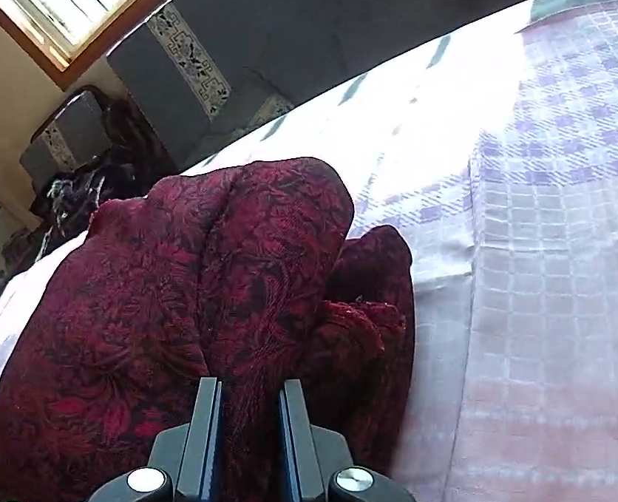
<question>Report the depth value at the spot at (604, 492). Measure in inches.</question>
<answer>About 4.2 inches from the camera.</answer>
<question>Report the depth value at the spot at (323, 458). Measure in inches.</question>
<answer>About 3.6 inches from the camera.</answer>
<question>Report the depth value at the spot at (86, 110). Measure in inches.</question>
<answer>About 58.1 inches from the camera.</answer>
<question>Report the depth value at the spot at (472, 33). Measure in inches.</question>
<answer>About 15.6 inches from the camera.</answer>
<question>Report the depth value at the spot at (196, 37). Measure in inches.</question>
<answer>About 48.3 inches from the camera.</answer>
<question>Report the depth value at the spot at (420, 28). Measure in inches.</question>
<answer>About 38.6 inches from the camera.</answer>
